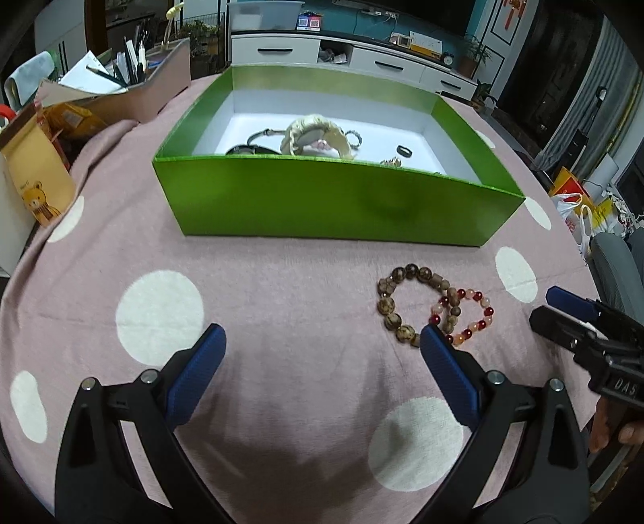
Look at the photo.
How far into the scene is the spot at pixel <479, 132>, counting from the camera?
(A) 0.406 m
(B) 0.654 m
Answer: A
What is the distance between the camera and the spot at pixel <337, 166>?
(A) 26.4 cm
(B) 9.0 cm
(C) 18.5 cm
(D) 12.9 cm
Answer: D
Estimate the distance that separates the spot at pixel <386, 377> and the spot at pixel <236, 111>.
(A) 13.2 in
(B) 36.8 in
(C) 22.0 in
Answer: A
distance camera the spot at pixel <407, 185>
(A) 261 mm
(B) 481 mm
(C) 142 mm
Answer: C
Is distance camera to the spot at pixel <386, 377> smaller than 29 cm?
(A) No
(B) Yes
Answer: B
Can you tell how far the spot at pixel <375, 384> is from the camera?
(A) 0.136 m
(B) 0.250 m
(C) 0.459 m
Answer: A
